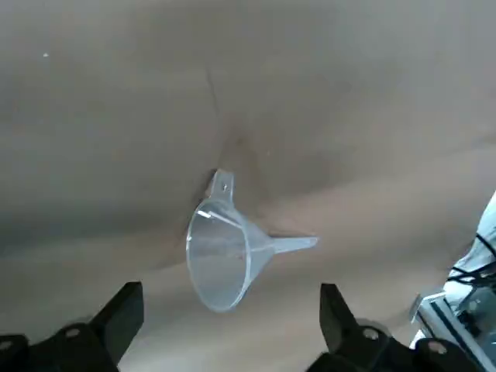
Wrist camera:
Determine if the end effector, advanced 9.3 centimeters along its pointing direction, would still be short of the funnel.

Yep.

Where's the funnel relative to the claw, left or right? Tell me briefly.

That's left.

